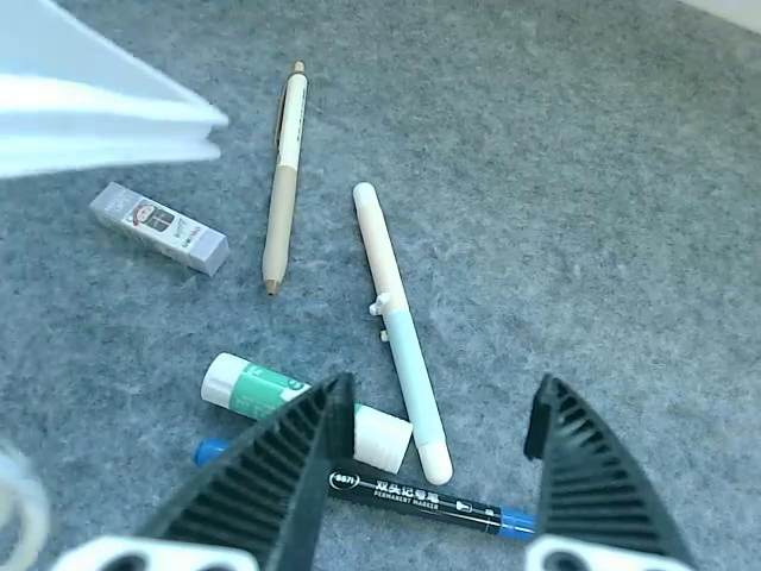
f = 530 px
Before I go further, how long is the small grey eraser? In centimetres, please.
6.0 cm
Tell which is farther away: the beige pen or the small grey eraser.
the beige pen
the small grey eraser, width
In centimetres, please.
1.9 cm
